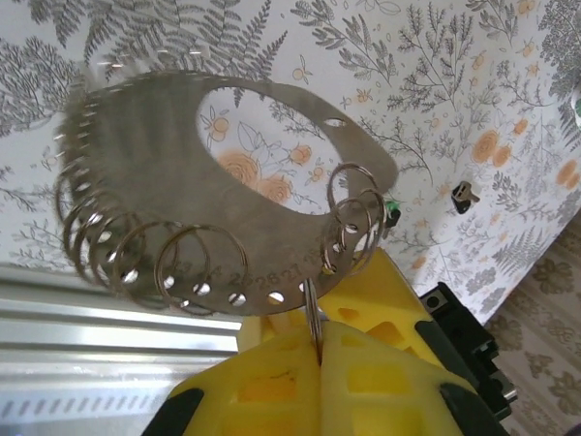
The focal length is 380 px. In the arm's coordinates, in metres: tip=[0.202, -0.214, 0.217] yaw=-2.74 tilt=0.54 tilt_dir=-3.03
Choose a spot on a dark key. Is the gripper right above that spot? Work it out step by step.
Dark key: pixel (465, 197)
Going straight down, the gripper lands at: (158, 107)
Error right in the image: about 0.311 m
Error up in the image: about -0.170 m
Image right, in the arm's axes = (cos(yaw), sin(yaw)) = (cos(-2.74), sin(-2.74)) = (-0.920, -0.391)
Image up, in the arm's axes = (-sin(yaw), cos(yaw)) = (0.391, -0.920)
Move = error right * image right + error up * image up = 0.311 * (-0.920, -0.391) + (-0.170) * (0.391, -0.920) = (-0.353, 0.035) m
Target = tip + move = (0.202, -0.214) + (-0.353, 0.035) = (-0.151, -0.179) m
Length of the move = sqrt((-0.353)^2 + 0.035^2) = 0.355 m
Lined up (within 0.02 m)? 0.355 >= 0.02, so no
